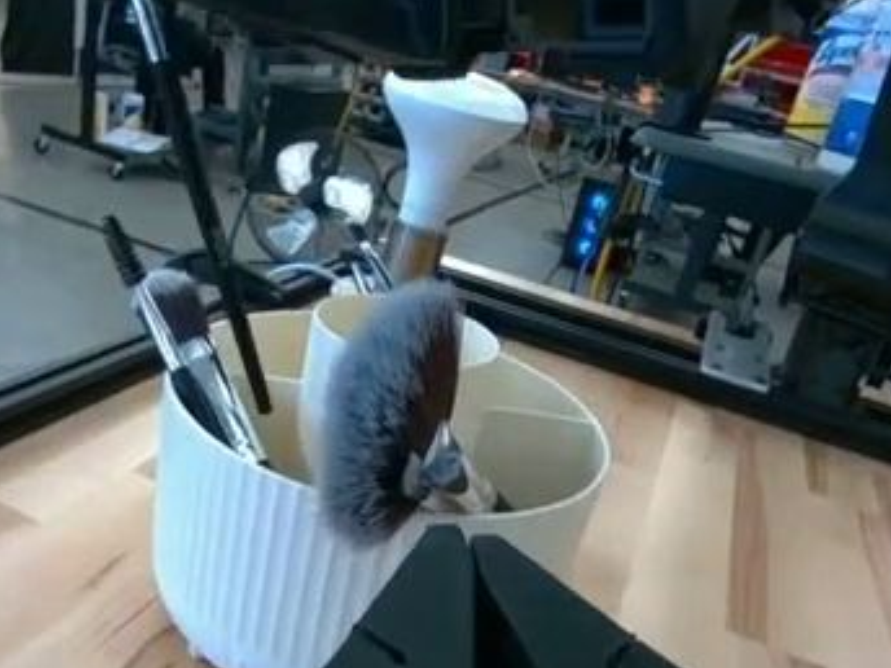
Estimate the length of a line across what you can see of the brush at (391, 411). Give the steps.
True span ≈ 5.0 cm
Edge pixels: (368, 313), (416, 512)
Span in pixels = √((416 − 368)² + (512 − 313)²) = 205 px
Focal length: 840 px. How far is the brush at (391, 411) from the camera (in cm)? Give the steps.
Depth = focal length × true span / span in pixels = 840 × 5.0 / 205 = 20.5 cm
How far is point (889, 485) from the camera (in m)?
0.54
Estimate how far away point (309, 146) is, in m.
3.30
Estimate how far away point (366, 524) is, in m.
0.20
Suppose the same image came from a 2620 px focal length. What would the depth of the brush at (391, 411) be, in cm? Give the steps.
Depth = focal length × true span / span in pixels = 2620 × 5.0 / 205 = 63.9 cm
